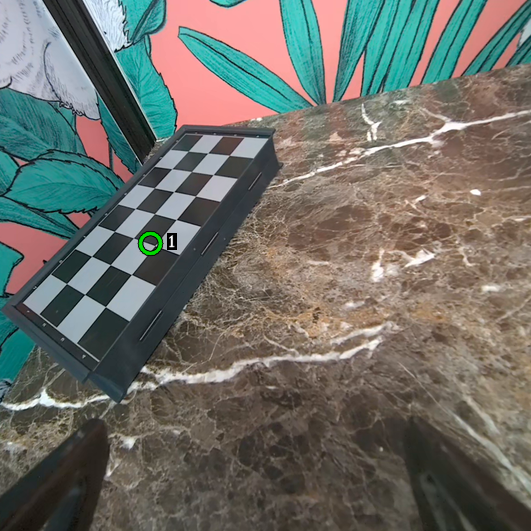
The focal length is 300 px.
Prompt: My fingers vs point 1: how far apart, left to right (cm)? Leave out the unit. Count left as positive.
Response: +8.1

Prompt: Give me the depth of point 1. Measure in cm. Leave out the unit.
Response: 24.0

